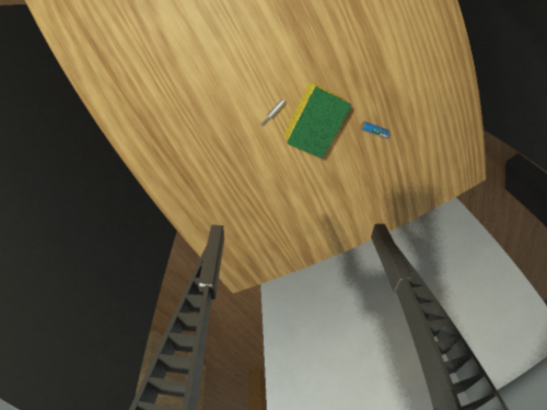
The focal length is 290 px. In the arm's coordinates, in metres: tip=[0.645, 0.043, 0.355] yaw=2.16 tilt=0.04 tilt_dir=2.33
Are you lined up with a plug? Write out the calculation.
Plug: at (275, 110)
Going straight down, the gripper lands at: (264, 89)
Error right in the image ~ 0.015 m
Error up in the image ~ -0.031 m
Image right, in the arm's axes = (cos(yaw), sin(yaw)) = (cos(2.16), sin(2.16)) = (-0.556, 0.831)
Image up, in the arm's axes = (-sin(yaw), cos(yaw)) = (-0.831, -0.556)
Move = error right * image right + error up * image up = 0.015 * (-0.556, 0.831) + (-0.031) * (-0.831, -0.556) = (0.017, 0.030) m
Goal = tip + move = (0.645, 0.043) + (0.017, 0.030) = (0.662, 0.073) m
Length of the move = sqrt(0.017**2 + 0.030**2) = 0.034 m
Lined up (within 0.02 m)? 0.034 >= 0.02, so no
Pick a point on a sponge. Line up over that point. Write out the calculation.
Sponge: at (316, 120)
Going straight down, the gripper lands at: (264, 89)
Error right in the image ~ 0.070 m
Error up in the image ~ -0.035 m
Image right, in the arm's axes = (cos(yaw), sin(yaw)) = (cos(2.16), sin(2.16)) = (-0.556, 0.831)
Image up, in the arm's axes = (-sin(yaw), cos(yaw)) = (-0.831, -0.556)
Move = error right * image right + error up * image up = 0.070 * (-0.556, 0.831) + (-0.035) * (-0.831, -0.556) = (-0.010, 0.078) m
Goal = tip + move = (0.645, 0.043) + (-0.010, 0.078) = (0.635, 0.121) m
Length of the move = sqrt((-0.010)**2 + 0.078**2) = 0.079 m
Lined up before the move (within 0.02 m)? 0.079 >= 0.02, so no
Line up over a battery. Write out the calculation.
Battery: at (374, 129)
Going straight down, the gripper lands at: (264, 89)
Error right in the image ~ 0.174 m
Error up in the image ~ -0.057 m
Image right, in the arm's axes = (cos(yaw), sin(yaw)) = (cos(2.16), sin(2.16)) = (-0.556, 0.831)
Image up, in the arm's axes = (-sin(yaw), cos(yaw)) = (-0.831, -0.556)
Move = error right * image right + error up * image up = 0.174 * (-0.556, 0.831) + (-0.057) * (-0.831, -0.556) = (-0.049, 0.176) m
Goal = tip + move = (0.645, 0.043) + (-0.049, 0.176) = (0.596, 0.219) m
Length of the move = sqrt((-0.049)**2 + 0.176**2) = 0.183 m
Lined up before the move (within 0.02 m)? 0.183 >= 0.02, so no
